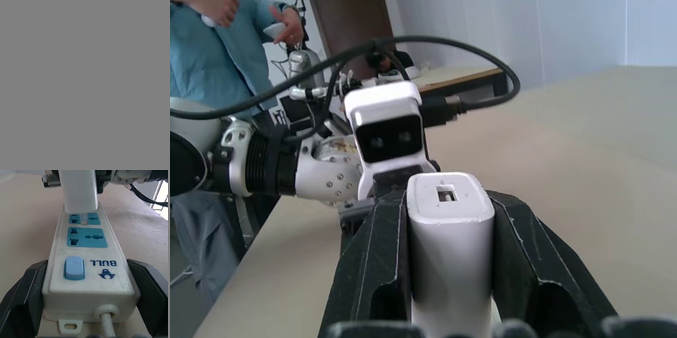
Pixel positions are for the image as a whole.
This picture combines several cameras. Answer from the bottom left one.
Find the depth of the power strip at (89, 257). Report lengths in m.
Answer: 0.102 m.
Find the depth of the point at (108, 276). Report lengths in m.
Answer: 0.087 m.
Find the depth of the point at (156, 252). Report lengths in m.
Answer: 0.178 m.
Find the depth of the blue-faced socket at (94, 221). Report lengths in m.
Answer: 0.154 m.
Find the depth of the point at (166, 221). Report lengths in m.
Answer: 0.264 m.
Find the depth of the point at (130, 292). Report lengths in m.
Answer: 0.078 m.
